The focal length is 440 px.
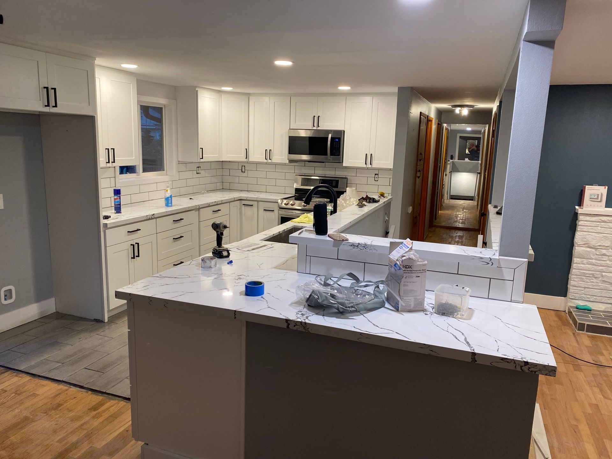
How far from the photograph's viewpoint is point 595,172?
13.8ft

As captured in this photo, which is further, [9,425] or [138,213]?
[138,213]

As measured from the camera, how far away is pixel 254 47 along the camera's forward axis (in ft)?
9.37

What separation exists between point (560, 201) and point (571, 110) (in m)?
0.87

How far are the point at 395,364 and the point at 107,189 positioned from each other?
11.8ft

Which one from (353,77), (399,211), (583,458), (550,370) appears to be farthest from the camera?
(399,211)

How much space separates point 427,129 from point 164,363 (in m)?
5.59

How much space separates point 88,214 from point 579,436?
3790 millimetres

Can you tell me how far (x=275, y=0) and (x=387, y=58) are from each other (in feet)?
4.69

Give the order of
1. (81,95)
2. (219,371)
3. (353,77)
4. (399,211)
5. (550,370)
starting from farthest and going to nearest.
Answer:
(399,211)
(353,77)
(81,95)
(219,371)
(550,370)

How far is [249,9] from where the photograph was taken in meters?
2.03

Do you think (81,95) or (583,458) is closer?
(583,458)

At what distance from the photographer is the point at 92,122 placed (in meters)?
3.52

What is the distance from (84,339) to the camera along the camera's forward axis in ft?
11.4

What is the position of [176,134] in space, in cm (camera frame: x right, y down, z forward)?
(-159, -115, 539)

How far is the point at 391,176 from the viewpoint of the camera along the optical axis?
551cm

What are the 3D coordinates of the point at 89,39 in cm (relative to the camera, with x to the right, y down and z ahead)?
(-137, -120, 279)

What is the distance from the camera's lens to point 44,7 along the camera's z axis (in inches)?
84.1

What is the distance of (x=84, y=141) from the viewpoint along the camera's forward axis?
3562mm

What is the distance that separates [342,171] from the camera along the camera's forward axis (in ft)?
19.2

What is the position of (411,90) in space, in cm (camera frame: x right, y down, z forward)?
(115, -150, 479)

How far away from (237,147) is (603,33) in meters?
4.33

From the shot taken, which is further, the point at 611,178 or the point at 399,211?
the point at 399,211
